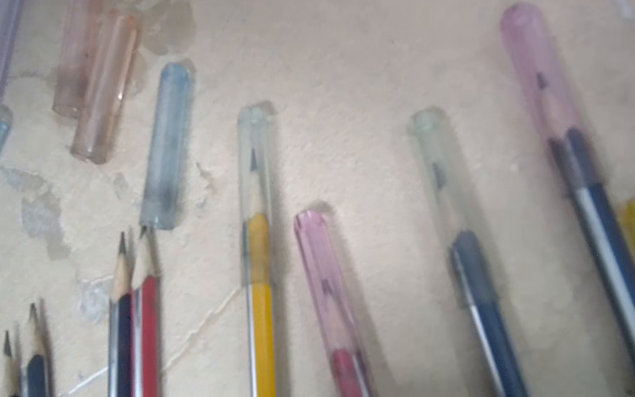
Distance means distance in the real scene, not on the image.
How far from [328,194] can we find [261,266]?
27mm

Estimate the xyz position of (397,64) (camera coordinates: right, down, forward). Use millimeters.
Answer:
(22, -35, 131)

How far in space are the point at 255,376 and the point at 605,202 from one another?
0.093m

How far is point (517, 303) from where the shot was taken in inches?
4.31

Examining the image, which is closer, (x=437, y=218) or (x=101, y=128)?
(x=437, y=218)

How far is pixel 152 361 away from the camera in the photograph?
123 mm

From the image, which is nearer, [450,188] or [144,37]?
[450,188]

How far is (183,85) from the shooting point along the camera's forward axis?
0.468 ft

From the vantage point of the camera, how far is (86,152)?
14.9 centimetres

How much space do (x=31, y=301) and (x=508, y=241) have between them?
14.4 cm

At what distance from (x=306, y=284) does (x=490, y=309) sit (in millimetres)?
46

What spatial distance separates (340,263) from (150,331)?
0.058 metres

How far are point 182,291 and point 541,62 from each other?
112mm

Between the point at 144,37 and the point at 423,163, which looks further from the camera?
the point at 144,37

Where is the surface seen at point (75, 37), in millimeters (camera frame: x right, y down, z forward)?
(-85, -52, 158)

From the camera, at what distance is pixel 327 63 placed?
136 mm

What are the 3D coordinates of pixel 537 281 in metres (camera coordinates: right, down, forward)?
(0.053, 0.019, 0.110)

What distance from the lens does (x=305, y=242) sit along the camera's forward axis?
0.123m

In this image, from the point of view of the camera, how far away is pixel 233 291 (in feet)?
0.414

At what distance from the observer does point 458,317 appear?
0.111 m

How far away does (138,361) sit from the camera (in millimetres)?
121
